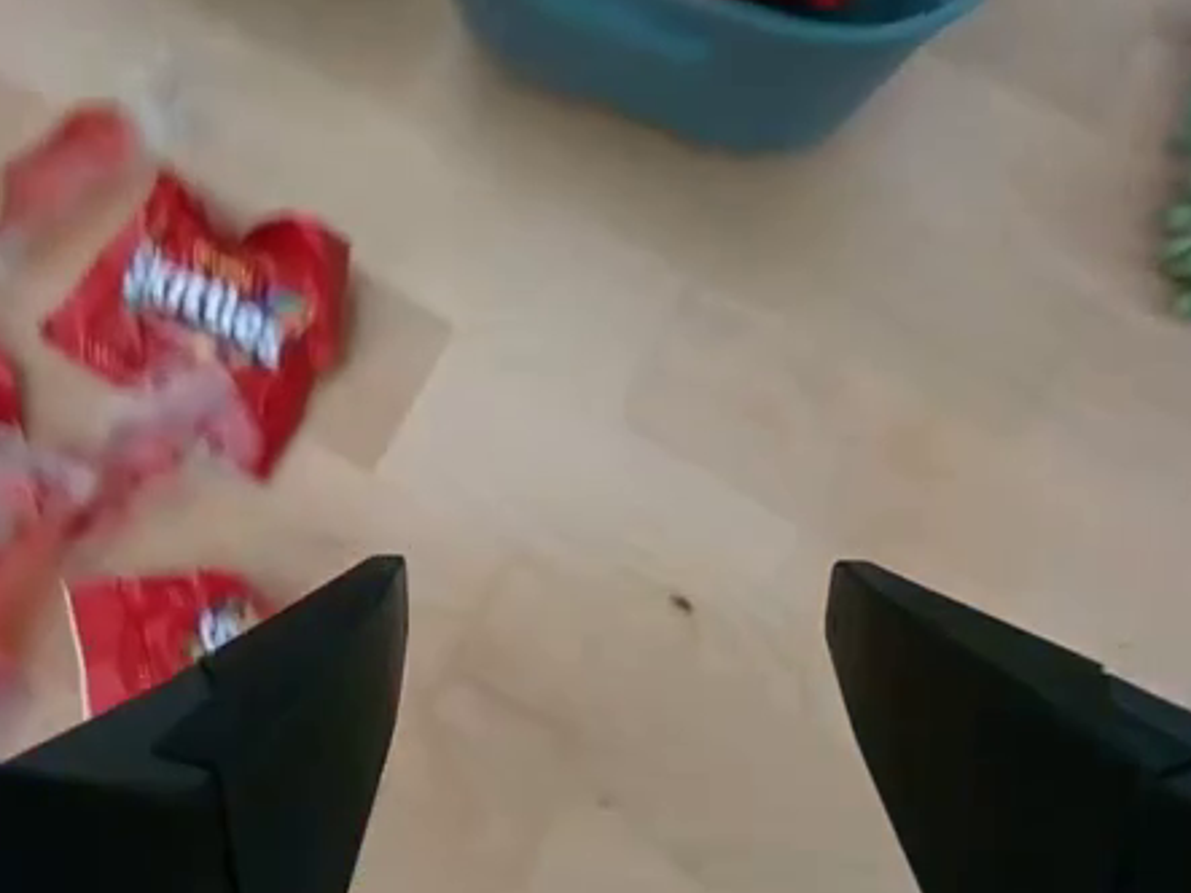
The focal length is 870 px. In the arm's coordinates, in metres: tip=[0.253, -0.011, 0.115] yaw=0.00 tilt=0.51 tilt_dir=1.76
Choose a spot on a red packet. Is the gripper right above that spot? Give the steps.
Red packet: pixel (216, 310)
Spot straight below the gripper: (625, 571)
Error right in the picture ≈ -0.110 m
Error up in the picture ≈ 0.070 m
Picture right, in the arm's axes = (cos(yaw), sin(yaw)) = (cos(0.00), sin(0.00)) = (1.000, 0.000)
Picture up, in the arm's axes = (-sin(yaw), cos(yaw)) = (0.000, 1.000)
Move = error right × picture right + error up × picture up = -0.110 × (1.000, 0.000) + 0.070 × (0.000, 1.000) = (-0.110, 0.070) m
Target = tip + move = (0.253, -0.011) + (-0.110, 0.070) = (0.143, 0.059) m
Length of the move = √((-0.110)² + 0.070²) = 0.130 m
Lined up (within 0.02 m)? 0.130 ≥ 0.02, so no
